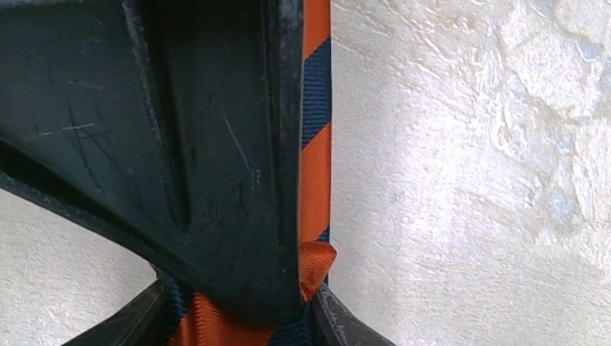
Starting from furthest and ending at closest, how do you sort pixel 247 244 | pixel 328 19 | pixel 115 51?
1. pixel 328 19
2. pixel 247 244
3. pixel 115 51

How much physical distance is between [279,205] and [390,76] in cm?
8.5

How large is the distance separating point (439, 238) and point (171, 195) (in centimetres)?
10.1

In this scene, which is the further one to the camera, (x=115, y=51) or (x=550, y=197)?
(x=550, y=197)

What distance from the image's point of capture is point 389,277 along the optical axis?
6.42 inches

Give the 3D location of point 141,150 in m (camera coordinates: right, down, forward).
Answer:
(-0.030, -0.004, 0.089)

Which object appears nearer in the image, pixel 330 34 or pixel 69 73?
pixel 69 73

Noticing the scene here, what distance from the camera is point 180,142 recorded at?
0.089 meters

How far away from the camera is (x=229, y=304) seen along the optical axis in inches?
4.43

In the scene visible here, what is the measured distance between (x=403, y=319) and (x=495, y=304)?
32 millimetres

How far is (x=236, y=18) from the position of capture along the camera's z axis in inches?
3.05

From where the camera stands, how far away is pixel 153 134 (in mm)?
87

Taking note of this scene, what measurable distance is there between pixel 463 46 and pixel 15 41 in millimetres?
138

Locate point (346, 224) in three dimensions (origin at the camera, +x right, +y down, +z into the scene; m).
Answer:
(0.013, 0.017, 0.163)

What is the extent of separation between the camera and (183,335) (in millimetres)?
117

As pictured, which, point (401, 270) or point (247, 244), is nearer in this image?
point (247, 244)

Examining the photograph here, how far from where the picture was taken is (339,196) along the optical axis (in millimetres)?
163

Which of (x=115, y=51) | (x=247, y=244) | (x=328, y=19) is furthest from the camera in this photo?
(x=328, y=19)

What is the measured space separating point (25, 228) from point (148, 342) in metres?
0.074

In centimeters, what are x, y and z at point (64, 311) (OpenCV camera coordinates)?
(-7.8, 4.5, 15.0)

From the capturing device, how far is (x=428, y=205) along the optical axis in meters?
0.166

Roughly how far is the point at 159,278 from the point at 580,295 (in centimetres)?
13.9

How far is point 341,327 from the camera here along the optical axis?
0.102 meters
